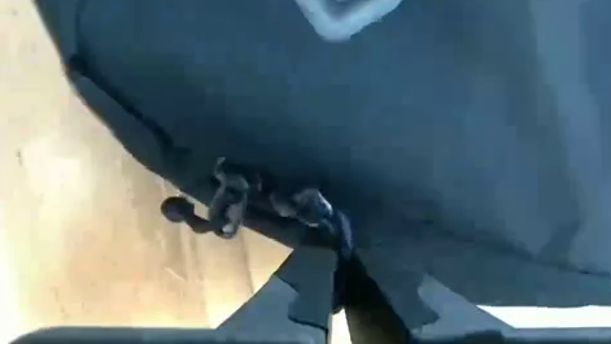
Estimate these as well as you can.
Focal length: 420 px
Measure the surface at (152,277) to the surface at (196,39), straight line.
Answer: Roughly 0.099 m
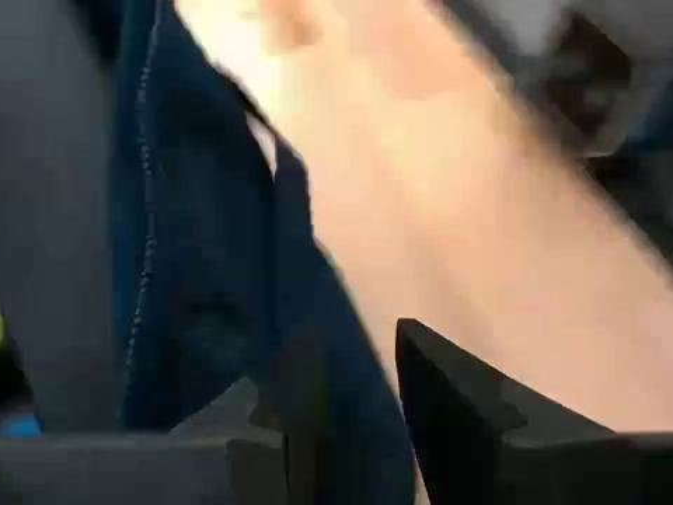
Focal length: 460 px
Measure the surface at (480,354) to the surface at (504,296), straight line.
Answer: Roughly 0.022 m
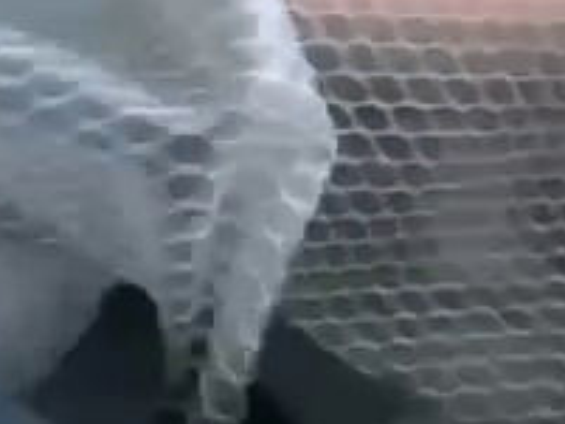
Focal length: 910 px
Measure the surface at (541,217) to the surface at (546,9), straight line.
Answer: Roughly 0.037 m
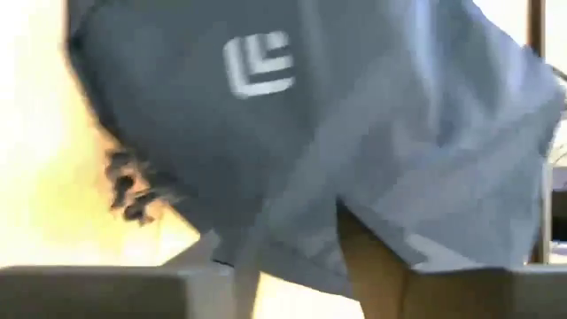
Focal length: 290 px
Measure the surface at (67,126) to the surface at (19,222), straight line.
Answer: Roughly 0.057 m
